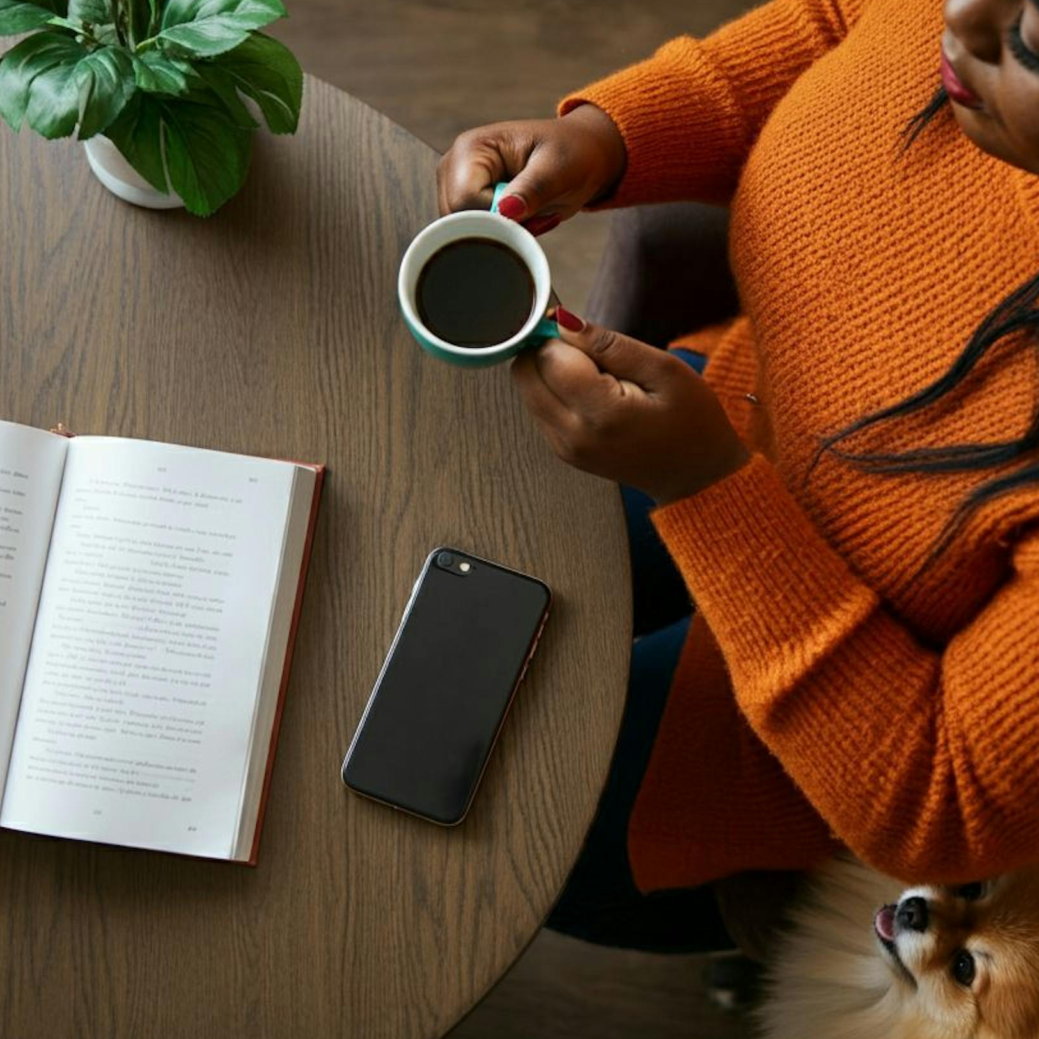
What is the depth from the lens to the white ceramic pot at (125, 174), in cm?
98.1
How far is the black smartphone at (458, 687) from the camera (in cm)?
93.7
